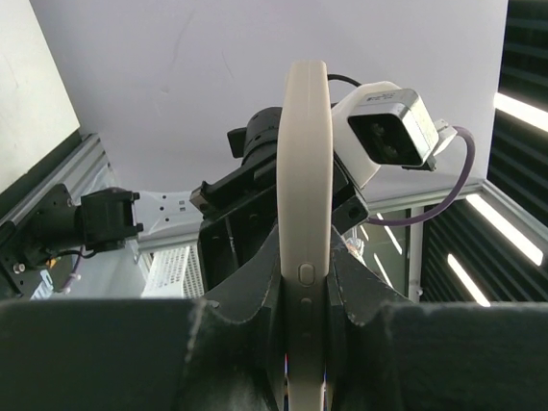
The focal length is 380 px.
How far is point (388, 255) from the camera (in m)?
4.887
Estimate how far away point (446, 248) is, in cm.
414.5
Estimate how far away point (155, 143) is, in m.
0.842
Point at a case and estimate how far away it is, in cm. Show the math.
Pixel: (306, 170)
Opposite edges: (279, 235), (329, 235)
Size in the image = 329 - 279 = 50 px
Physical size ~ 1.2 cm
Distance = focal length * physical size / size in the image = 380 * 1.2 / 50 = 9.1 cm
